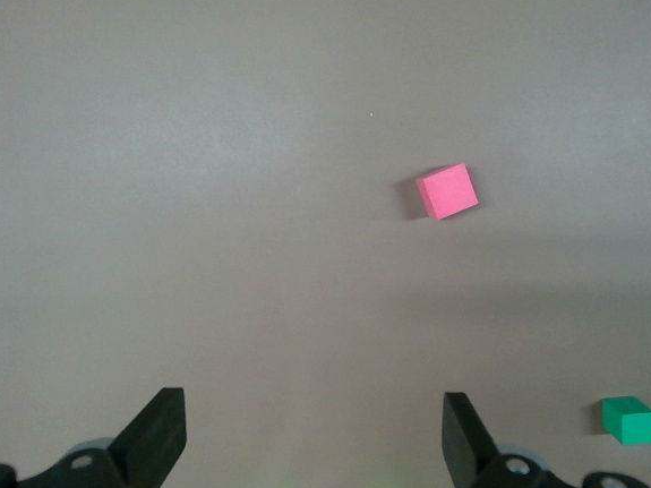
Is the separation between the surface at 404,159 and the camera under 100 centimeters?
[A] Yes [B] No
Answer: [A]
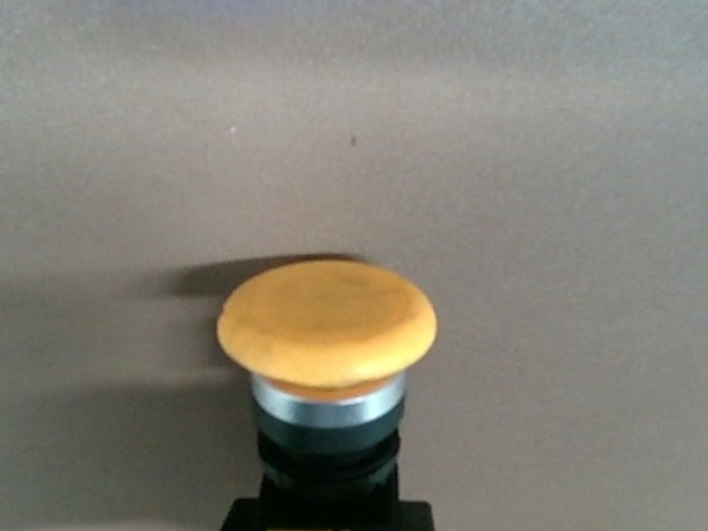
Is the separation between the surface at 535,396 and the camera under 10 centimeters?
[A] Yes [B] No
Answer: [B]
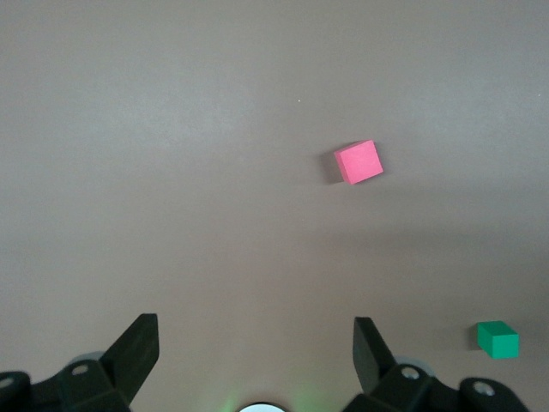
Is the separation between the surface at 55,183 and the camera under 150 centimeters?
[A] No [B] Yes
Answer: [B]
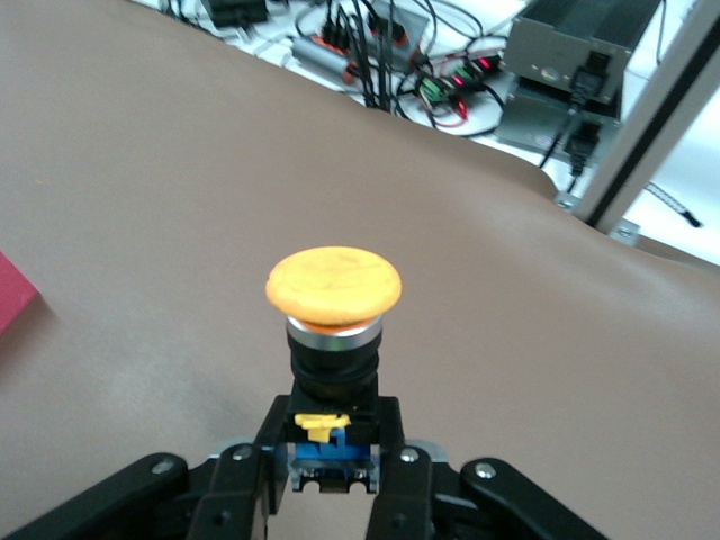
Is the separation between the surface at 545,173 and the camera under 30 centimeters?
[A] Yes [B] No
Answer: [B]
